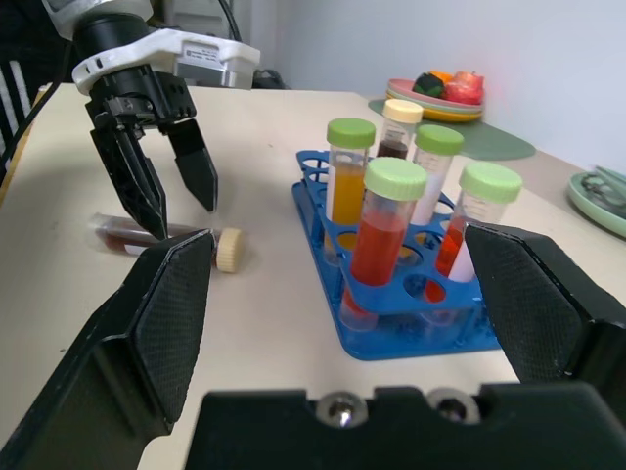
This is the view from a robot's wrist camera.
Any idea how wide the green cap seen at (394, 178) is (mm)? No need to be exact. approx. 30 mm
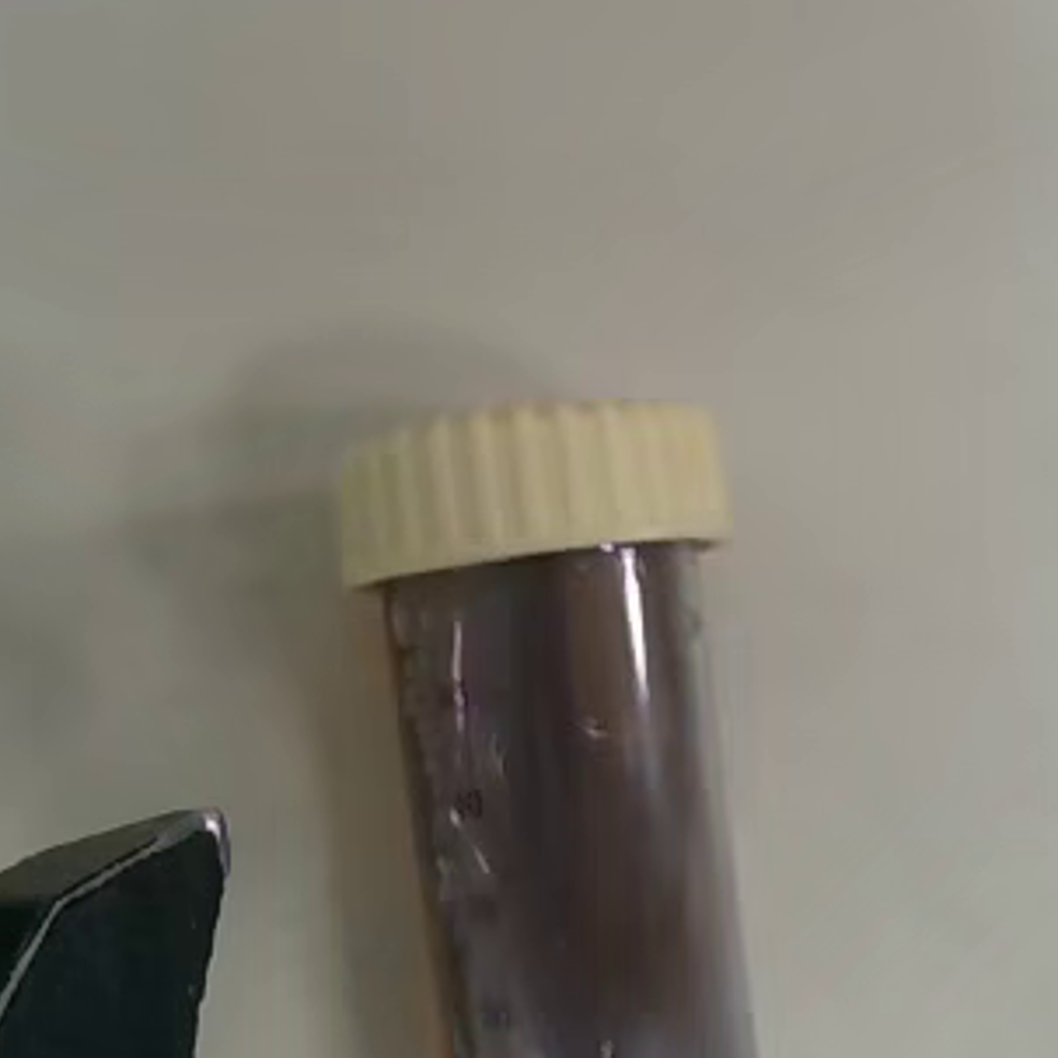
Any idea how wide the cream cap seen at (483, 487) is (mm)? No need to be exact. approx. 13 mm
